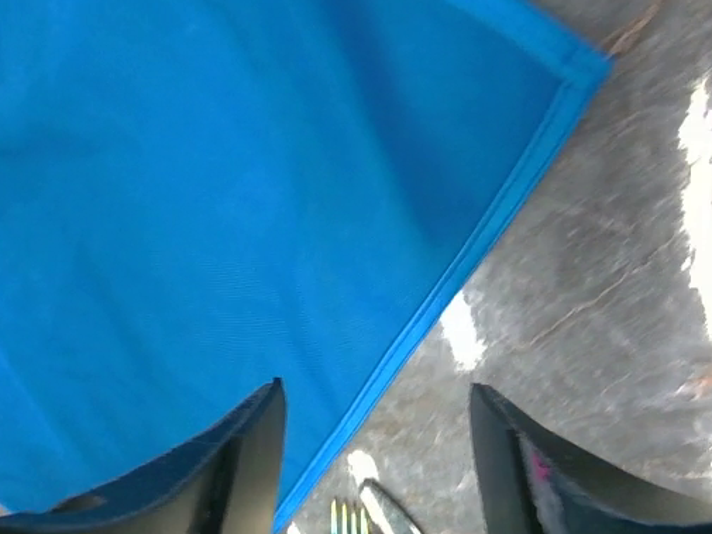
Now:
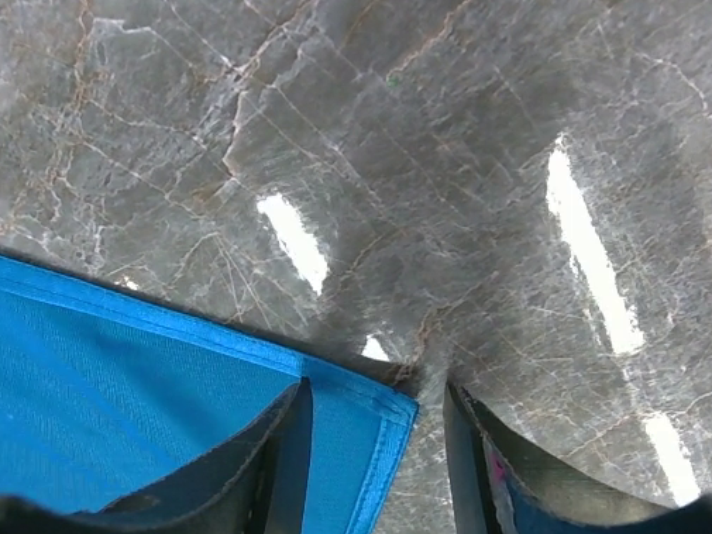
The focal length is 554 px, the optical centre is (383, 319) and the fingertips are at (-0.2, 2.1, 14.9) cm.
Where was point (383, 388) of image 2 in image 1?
[586, 47]
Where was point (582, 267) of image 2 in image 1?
out of view
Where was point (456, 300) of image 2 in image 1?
out of view
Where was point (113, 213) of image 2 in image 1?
out of view
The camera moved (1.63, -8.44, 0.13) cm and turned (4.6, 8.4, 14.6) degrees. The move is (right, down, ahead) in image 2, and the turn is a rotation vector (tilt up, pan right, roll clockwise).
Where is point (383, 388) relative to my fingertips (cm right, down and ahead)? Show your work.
In image 1: (586, 47)
Lens distortion: small
Without the rotation = (586, 47) rotated by (-4.6, -8.4, -14.6) degrees = (430, 78)
Parallax in y = 78 - 388 = -310 px
Pixels from centre = 78 - 319 = -241 px
Depth = (focal length * move down - pixels from centre * move ahead) / parallax = (554 * (-8.44) - (-241) * 0.13) / (-310) = (-4675.76 - (-31.33)) / (-310) = -4644.43 / (-310) = 15.0 cm
Right of the camera = (x - centre x) * depth / focal length = (383 - 383) * 15.0 / 554 = 0.0 cm
Down from the camera = (y - centre y) * depth / focal length = (388 - 319) * 15.0 / 554 = 1.9 cm
Offset = (right, down, depth) - fingertips = (0.0, 1.9, 15.0) - (-0.2, 2.1, 14.9) = (0.2, -0.2, 0.1) cm
Would closing now pinch that exact spot? yes
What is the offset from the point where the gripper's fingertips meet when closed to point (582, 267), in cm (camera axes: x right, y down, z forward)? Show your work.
In image 1: out of view, so can't triangulate
Estimated depth ~ 13.0 cm
Right of the camera = (x - centre x) * depth / focal length = (582 - 383) * 13.0 / 554 = 4.7 cm
Down from the camera = (y - centre y) * depth / focal length = (267 - 319) * 13.0 / 554 = -1.2 cm
Offset = (right, down, depth) - fingertips = (4.7, -1.2, 13.0) - (-0.2, 2.1, 14.9) = (4.9, -3.3, -1.9) cm
Would closing now pinch that exact spot? no
